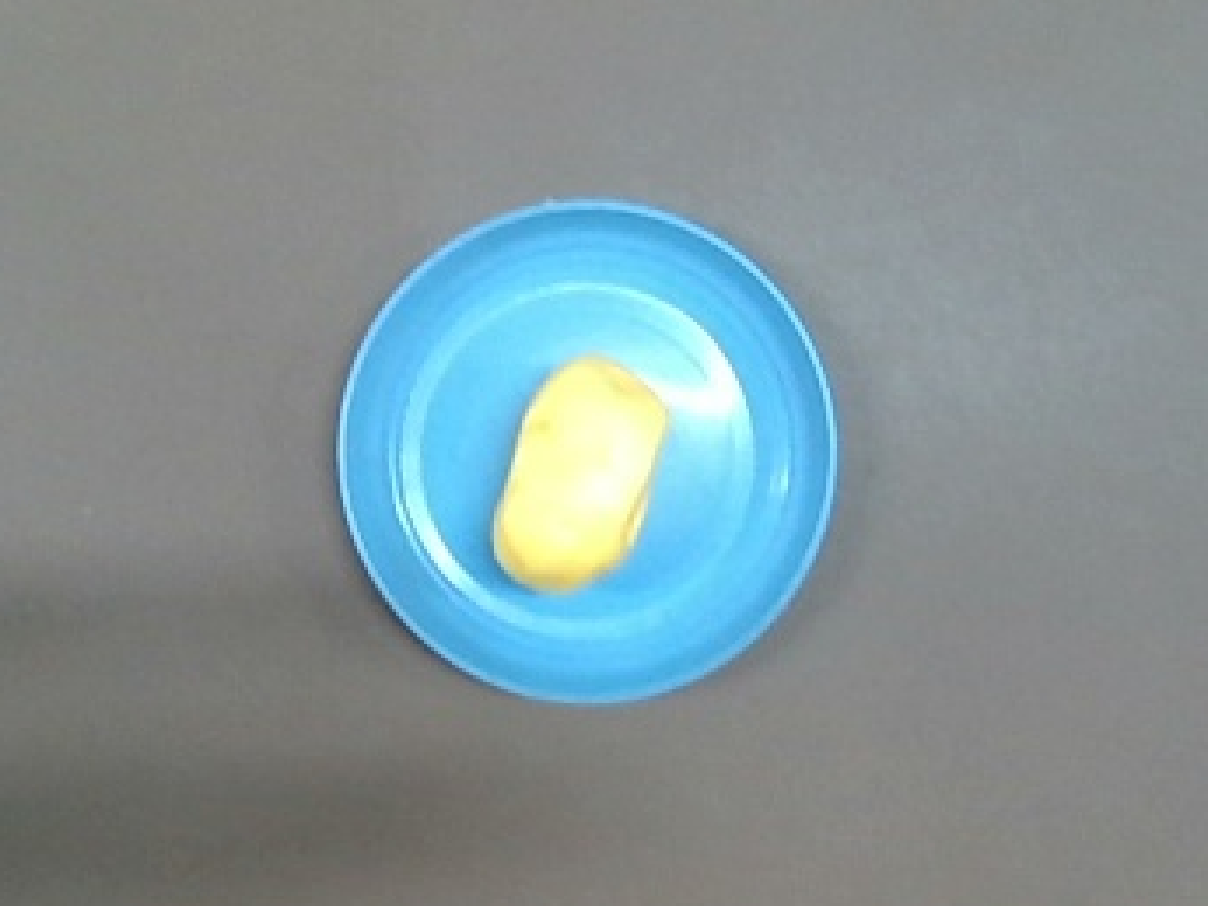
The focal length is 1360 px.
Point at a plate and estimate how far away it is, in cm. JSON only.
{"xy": [547, 285], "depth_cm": 54.4}
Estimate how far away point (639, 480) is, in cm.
51.8
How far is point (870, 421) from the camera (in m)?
0.56
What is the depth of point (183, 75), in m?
0.54
